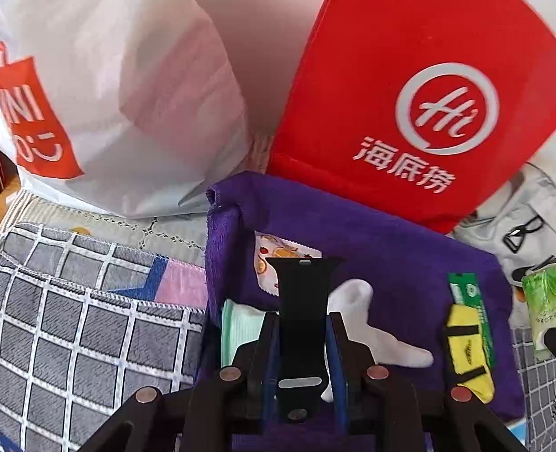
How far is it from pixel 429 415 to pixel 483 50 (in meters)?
0.208

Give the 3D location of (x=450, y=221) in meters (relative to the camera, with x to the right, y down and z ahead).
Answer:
(0.190, -0.009, 0.263)

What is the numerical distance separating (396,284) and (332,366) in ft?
0.621

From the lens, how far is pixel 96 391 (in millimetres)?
140

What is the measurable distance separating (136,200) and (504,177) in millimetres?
328

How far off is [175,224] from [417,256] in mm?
247

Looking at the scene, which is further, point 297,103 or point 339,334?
point 297,103

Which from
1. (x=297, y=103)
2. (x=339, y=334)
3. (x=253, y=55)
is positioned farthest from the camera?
(x=253, y=55)

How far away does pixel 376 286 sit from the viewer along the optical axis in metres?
0.245

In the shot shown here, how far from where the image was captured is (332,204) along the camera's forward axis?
0.247m

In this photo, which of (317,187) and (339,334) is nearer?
(339,334)

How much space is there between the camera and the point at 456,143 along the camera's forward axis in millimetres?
186

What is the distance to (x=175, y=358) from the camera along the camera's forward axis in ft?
0.561

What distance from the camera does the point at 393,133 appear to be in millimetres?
195

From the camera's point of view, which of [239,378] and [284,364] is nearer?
[239,378]

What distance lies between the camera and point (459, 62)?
0.132m

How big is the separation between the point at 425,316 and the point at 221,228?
215 mm

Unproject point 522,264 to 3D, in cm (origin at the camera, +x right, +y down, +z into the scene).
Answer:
(33.6, 4.4, 26.7)

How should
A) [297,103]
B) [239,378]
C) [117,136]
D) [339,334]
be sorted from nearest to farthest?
[239,378], [339,334], [117,136], [297,103]

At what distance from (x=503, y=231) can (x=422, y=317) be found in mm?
166

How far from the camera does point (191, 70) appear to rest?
0.132m

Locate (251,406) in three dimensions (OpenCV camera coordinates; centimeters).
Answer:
(-0.9, 5.1, 6.6)

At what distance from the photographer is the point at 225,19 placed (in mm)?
220
